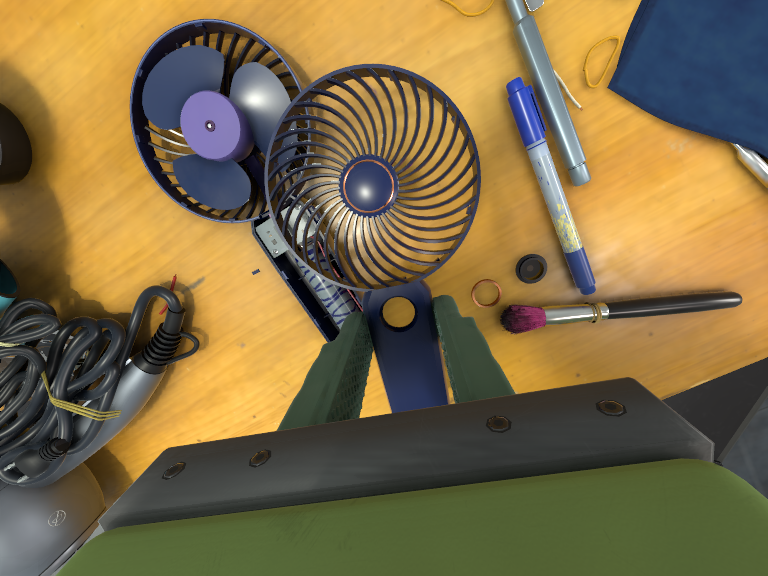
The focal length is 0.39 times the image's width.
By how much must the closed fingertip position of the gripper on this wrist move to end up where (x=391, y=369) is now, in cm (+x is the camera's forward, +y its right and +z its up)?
(-0.3, -0.6, -2.6)

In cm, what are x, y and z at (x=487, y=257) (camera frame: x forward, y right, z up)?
(21.6, 7.0, 2.1)

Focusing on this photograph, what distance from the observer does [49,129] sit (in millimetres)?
212

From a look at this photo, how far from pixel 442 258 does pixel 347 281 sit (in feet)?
0.175

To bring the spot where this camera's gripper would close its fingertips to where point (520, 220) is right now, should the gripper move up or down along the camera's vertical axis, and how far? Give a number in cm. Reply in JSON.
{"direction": "up", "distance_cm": 6.4}

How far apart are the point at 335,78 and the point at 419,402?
174 mm

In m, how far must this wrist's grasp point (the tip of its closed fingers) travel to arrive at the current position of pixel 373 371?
0.078

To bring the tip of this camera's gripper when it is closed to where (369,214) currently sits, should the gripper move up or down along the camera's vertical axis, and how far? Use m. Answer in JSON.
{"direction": "up", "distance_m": 0.055}

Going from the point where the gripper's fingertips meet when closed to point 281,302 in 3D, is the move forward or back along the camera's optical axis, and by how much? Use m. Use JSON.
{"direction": "forward", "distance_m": 0.051}

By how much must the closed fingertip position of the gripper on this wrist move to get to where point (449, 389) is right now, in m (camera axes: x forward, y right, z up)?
(0.062, 0.040, -0.058)

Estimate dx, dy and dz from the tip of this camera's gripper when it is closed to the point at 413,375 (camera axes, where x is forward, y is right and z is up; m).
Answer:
(-0.003, 0.006, -0.029)

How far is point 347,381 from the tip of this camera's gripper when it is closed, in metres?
0.069

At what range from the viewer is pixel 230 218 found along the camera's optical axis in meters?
0.200

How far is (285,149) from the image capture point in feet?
0.504

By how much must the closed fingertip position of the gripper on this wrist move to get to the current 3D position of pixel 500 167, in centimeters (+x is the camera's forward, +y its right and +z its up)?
(1.6, 6.2, 9.6)

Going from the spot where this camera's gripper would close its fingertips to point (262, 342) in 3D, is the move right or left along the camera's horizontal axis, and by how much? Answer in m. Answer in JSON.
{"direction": "left", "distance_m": 0.104}

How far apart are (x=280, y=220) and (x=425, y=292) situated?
0.086 m

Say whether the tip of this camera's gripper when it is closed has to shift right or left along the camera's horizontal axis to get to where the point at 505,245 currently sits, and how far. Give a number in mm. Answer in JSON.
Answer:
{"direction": "right", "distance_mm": 71}

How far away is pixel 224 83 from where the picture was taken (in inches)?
7.60

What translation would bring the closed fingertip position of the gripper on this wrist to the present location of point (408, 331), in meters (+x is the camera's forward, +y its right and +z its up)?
(-0.009, 0.003, -0.004)
